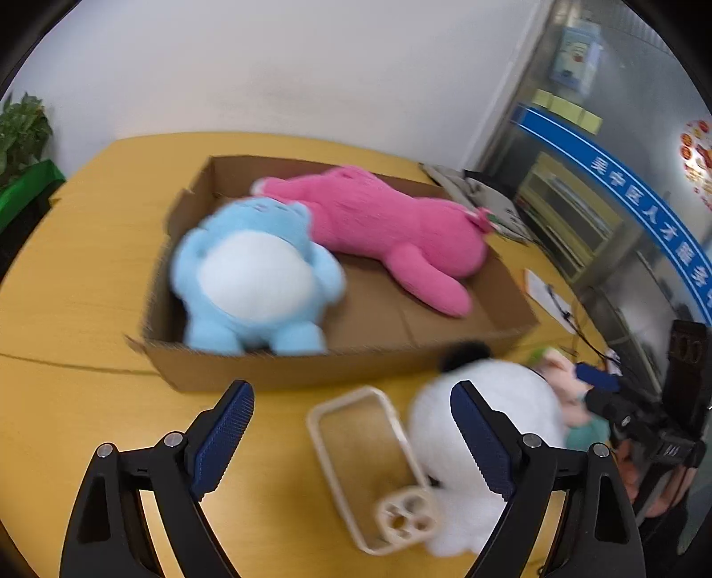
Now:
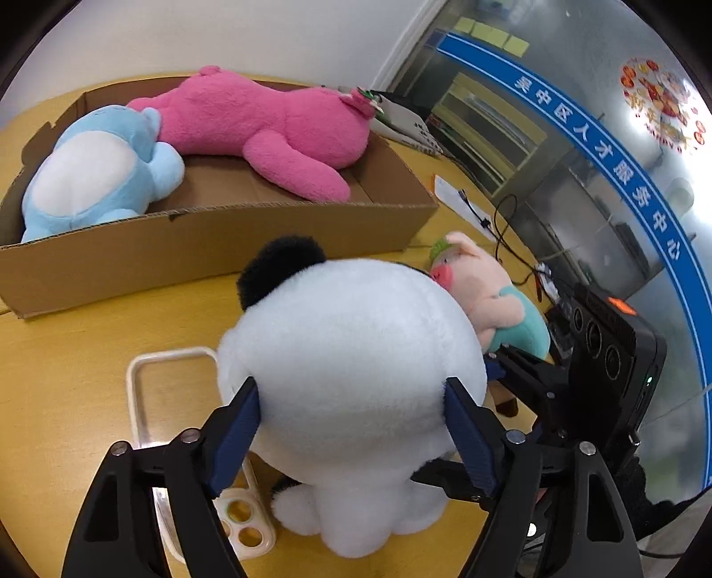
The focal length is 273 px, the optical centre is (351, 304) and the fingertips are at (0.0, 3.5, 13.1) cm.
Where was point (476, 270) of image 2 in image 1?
[561, 382]
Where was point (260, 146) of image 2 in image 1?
[404, 260]
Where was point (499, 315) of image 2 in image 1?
[573, 418]
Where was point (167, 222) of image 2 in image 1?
[374, 355]
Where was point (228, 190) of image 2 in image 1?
[376, 298]
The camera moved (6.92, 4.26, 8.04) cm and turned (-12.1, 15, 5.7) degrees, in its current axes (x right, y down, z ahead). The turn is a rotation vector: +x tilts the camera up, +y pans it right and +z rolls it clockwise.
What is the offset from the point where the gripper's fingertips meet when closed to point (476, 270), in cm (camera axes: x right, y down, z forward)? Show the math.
In image 1: (561, 382)
Lens distortion: too large to triangulate
Depth ~ 25.5 cm
Right of the camera ~ 12.7 cm
Down from the camera ~ -3.4 cm
From the fingertips = (right, down, depth) - fingertips = (12.7, -3.4, 25.5) - (0.0, 3.5, 13.1) = (12.7, -6.9, 12.4) cm
Would the fingertips close on that exact spot? no
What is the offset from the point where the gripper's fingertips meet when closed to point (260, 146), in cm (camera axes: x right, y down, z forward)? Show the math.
In image 1: (404, 260)
Lens distortion: too large to triangulate
Depth ~ 25.9 cm
Right of the camera ~ -10.2 cm
Down from the camera ~ -17.9 cm
From the fingertips = (right, down, depth) - fingertips = (-10.2, -17.9, 25.9) - (0.0, 3.5, 13.1) = (-10.2, -21.4, 12.8) cm
Would the fingertips close on that exact spot? no
